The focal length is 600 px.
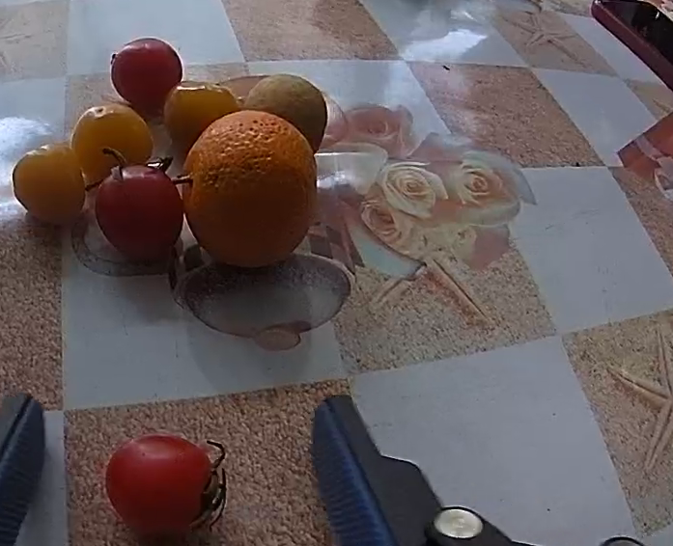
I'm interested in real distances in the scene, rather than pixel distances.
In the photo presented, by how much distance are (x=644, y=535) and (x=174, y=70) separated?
19.3cm

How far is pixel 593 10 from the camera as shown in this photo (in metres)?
0.322

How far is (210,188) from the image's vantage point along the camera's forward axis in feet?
0.429

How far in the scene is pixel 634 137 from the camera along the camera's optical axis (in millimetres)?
243

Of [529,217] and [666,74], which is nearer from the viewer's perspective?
[529,217]

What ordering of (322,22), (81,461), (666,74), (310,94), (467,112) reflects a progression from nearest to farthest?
(81,461), (310,94), (467,112), (322,22), (666,74)

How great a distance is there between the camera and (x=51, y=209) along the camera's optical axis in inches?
5.48

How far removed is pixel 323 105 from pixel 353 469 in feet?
0.365

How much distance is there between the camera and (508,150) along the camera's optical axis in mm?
210

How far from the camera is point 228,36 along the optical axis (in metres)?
0.220

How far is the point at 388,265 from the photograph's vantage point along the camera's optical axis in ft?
0.540

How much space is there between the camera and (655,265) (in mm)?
193

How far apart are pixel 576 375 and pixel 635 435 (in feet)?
0.083

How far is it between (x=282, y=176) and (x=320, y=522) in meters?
0.076

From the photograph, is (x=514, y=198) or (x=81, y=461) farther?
(x=514, y=198)

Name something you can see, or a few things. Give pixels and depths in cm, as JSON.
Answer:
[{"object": "counter", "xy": [269, 19], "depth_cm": 23.5}]

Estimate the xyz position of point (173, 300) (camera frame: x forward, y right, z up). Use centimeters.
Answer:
(14.3, -4.0, -0.7)

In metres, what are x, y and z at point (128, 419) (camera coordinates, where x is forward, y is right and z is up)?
(0.121, -0.044, -0.032)
